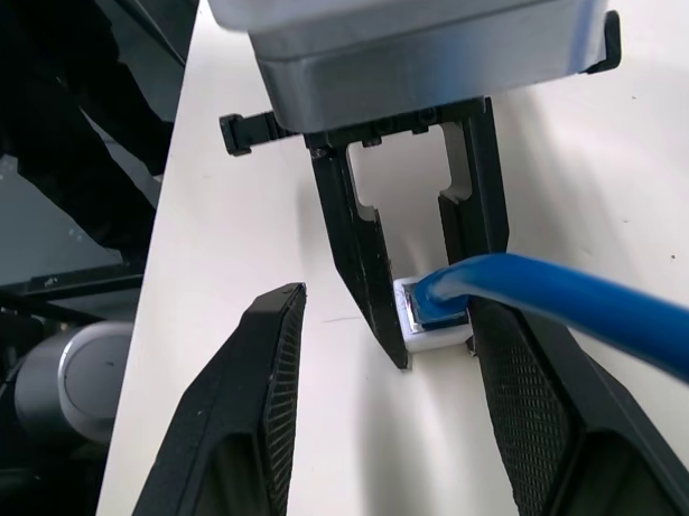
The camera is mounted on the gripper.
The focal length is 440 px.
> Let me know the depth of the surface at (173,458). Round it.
approximately 6 cm
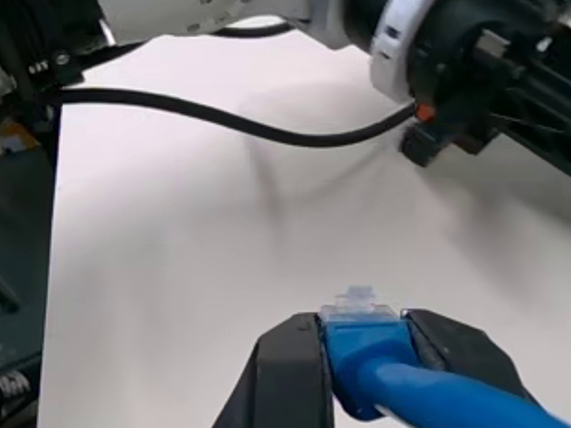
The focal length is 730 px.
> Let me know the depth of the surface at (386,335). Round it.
approximately 9 cm
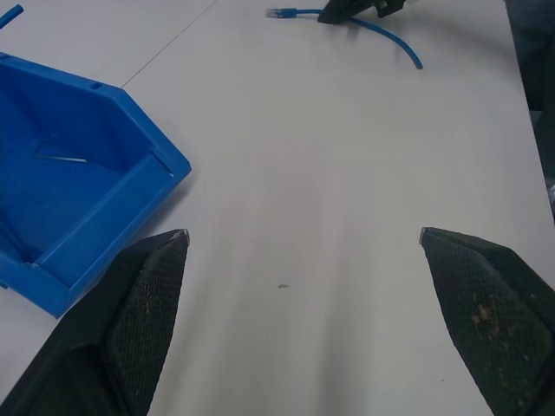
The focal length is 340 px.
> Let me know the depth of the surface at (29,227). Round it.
approximately 25 cm
